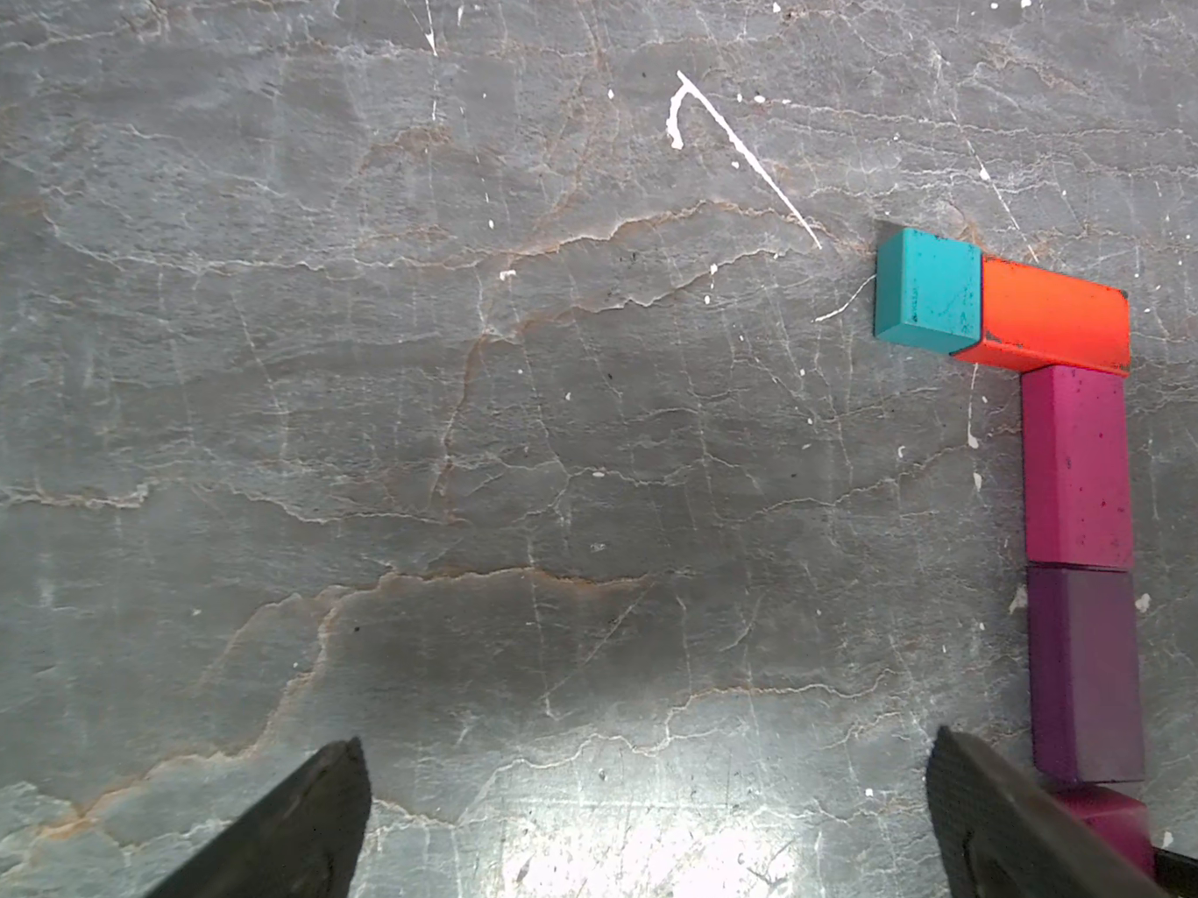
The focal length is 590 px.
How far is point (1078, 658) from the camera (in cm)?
18.2
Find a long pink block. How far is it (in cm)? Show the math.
Position in the image: (1074, 401)
Edge pixels: (1074, 368), (1080, 565)
Apparent size = √((1080 - 1074)² + (565 - 368)²) = 197 px
True size ≈ 6.0 cm
Depth = focal length · true size / apparent size = 590 · 6.0 / 197 = 18.0 cm
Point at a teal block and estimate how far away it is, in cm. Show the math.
Position in the image: (928, 281)
Edge pixels: (876, 290), (979, 292)
Apparent size = √((979 - 876)² + (292 - 290)²) = 103 px
True size ≈ 3.3 cm
Depth = focal length · true size / apparent size = 590 · 3.3 / 103 = 18.9 cm
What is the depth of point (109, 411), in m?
0.142
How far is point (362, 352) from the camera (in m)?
0.157
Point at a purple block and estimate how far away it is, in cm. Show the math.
Position in the image: (1086, 679)
Edge pixels: (1029, 675), (1138, 670)
Apparent size = √((1138 - 1029)² + (675 - 670)²) = 109 px
True size ≈ 3.3 cm
Depth = focal length · true size / apparent size = 590 · 3.3 / 109 = 17.9 cm
